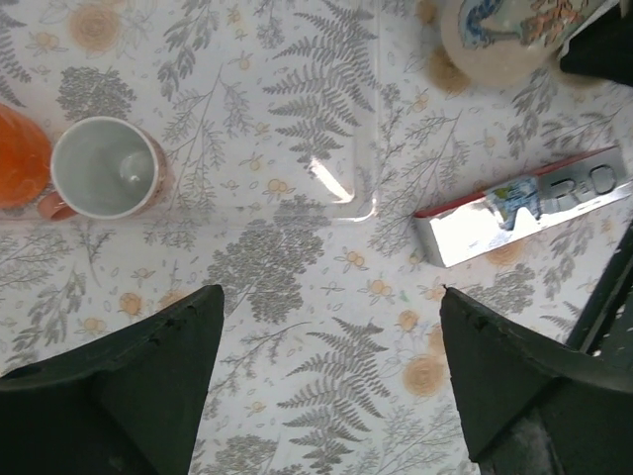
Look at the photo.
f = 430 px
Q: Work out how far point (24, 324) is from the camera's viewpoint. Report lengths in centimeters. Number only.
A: 38
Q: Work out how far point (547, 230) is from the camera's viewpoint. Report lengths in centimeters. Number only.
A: 40
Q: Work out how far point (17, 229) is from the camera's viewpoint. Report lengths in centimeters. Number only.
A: 37
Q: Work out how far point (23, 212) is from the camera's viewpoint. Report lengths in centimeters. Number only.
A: 37
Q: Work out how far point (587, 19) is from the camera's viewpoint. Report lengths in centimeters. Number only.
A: 30
